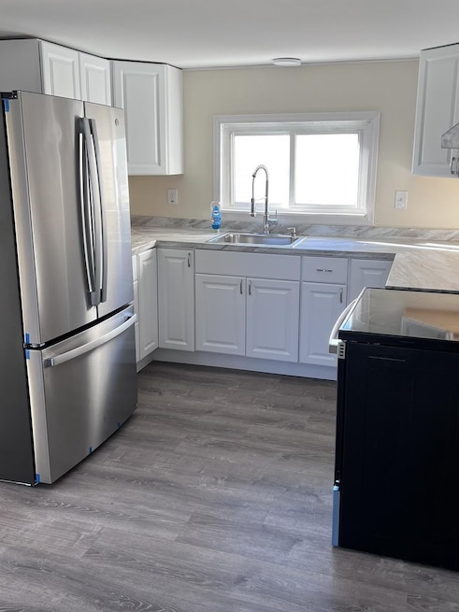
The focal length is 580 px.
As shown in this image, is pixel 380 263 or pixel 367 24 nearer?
pixel 367 24

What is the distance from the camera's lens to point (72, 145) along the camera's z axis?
8.33ft

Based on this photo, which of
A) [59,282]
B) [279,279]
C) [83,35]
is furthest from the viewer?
[279,279]

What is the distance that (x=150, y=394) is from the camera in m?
3.73

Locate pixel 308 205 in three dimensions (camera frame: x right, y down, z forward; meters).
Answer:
(0.60, -0.76, 4.33)

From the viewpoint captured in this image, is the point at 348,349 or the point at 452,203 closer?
the point at 348,349

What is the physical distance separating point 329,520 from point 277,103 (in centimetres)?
296

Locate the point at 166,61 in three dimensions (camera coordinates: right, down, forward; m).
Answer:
(-0.44, -1.72, 3.99)

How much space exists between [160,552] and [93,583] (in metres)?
0.27

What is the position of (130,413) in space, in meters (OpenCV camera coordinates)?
(-0.56, 0.61, 3.32)

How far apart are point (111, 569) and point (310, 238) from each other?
2.64 m

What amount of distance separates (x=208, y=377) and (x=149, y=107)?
6.41 feet

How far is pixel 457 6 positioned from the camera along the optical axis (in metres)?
2.47

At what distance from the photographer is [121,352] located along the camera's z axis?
3.15 meters

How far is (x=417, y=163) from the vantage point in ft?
11.6

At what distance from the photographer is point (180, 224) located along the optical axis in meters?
4.65

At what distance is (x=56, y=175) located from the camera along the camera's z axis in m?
2.47

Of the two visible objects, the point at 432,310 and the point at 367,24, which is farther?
the point at 367,24

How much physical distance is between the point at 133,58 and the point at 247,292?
178 cm

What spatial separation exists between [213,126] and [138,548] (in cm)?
314

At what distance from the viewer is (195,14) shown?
2689 mm

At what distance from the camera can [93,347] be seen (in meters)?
2.82

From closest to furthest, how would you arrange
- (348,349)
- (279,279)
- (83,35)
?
(348,349) → (83,35) → (279,279)
